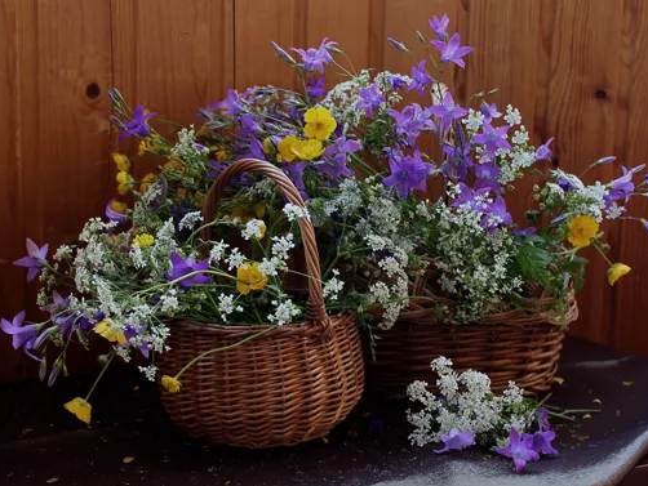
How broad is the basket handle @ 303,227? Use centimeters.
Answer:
10.4 centimeters
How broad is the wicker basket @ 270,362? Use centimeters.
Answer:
19.4 centimeters
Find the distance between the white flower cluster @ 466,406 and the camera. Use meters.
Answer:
1.367 meters
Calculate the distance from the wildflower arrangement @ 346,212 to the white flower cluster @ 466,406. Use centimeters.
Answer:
24.0 centimeters
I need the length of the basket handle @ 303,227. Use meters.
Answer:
0.195 meters
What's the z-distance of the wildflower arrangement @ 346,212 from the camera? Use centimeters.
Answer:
137.6 centimeters
